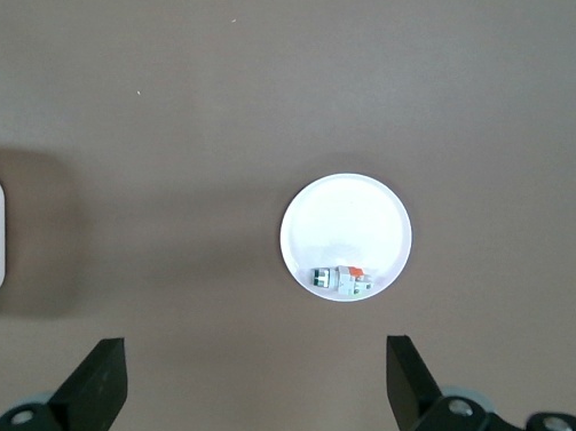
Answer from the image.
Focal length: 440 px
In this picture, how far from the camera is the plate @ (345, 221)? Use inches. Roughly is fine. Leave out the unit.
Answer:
25
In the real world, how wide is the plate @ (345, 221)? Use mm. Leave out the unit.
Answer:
185
